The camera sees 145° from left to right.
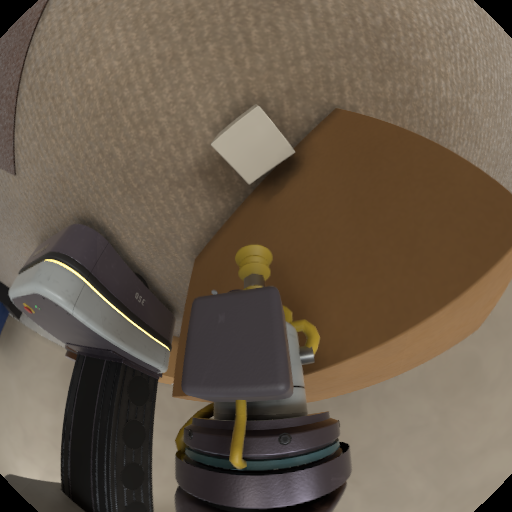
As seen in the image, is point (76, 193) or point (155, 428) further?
point (155, 428)

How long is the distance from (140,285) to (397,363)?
2.096ft

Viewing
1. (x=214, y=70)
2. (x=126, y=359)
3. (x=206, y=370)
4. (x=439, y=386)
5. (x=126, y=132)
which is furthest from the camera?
(x=439, y=386)

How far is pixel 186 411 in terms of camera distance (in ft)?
5.160

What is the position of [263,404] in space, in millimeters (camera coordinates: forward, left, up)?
(57, -3, -51)

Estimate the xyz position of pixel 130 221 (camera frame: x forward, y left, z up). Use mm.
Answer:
(441, 319, 88)

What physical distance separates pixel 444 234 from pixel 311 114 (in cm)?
32.2

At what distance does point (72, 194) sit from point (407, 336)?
0.670 m

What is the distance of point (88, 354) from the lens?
498mm

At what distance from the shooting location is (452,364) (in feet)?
2.197

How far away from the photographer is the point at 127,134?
11.57 inches

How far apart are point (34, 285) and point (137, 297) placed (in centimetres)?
31.0

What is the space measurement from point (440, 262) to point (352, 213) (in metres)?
0.093

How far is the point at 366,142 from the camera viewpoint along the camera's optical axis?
18.4 centimetres

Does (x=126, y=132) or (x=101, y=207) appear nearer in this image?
(x=126, y=132)

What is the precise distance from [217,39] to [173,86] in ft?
0.376

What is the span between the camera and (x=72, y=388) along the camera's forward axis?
0.399m

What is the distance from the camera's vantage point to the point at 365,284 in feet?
0.419

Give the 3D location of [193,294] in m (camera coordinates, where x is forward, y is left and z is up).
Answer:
(0.418, 0.135, -0.083)

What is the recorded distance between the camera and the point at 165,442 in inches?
47.97

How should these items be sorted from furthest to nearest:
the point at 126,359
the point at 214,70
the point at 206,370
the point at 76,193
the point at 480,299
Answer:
the point at 126,359 → the point at 76,193 → the point at 214,70 → the point at 480,299 → the point at 206,370

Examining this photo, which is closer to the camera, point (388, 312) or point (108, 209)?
point (388, 312)

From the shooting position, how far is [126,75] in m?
0.208
